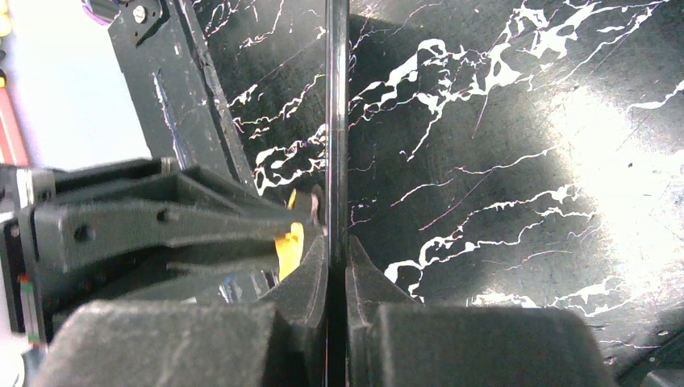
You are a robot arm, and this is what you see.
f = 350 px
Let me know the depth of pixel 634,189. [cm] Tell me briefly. Pixel 634,189 is at a depth of 20.8 cm.
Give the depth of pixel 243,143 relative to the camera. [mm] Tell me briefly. Pixel 243,143 sits 360 mm from the camera.
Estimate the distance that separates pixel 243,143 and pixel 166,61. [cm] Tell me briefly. The segment joining pixel 243,143 and pixel 166,61 has a length of 15.4 cm.
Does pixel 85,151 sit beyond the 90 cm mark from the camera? No
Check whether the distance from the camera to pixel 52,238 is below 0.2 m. Yes
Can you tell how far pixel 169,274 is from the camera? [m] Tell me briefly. In this image, the depth of pixel 169,274 is roughly 0.165 m.
